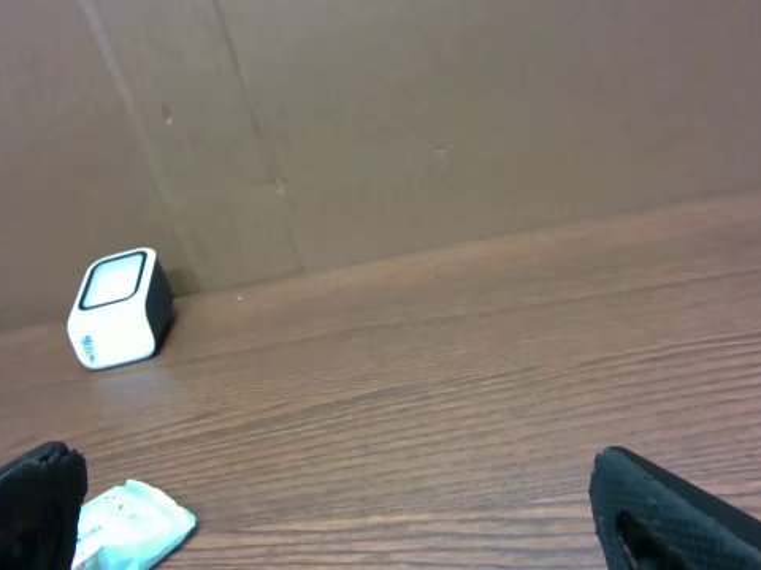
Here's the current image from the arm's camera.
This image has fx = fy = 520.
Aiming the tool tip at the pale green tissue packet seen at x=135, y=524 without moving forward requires 13 cm left and 20 cm down.
